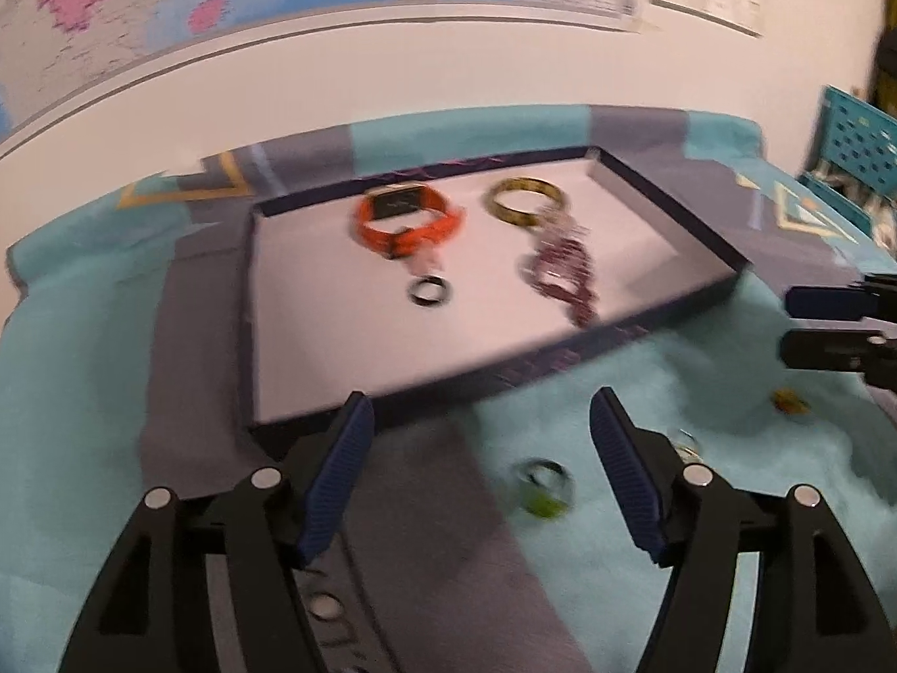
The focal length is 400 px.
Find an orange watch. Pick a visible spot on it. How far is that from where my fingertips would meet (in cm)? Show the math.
Where the fingertips would meet: pixel (479, 397), depth ≈ 13.1 cm
Orange watch: pixel (402, 199), depth ≈ 28.7 cm
Forward = object depth − fingertip depth = 28.7 − 13.1 = 15.6 cm
Right of the fingertips ≈ -5.7 cm
Down from the fingertips ≈ -10.3 cm
Straight-line distance = √(forward² + right² + down²) = √(15.6² + (-5.7)² + (-10.3)²) = 19.5 cm
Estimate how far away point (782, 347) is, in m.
0.141
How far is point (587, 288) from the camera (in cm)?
24.3
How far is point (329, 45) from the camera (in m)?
0.286
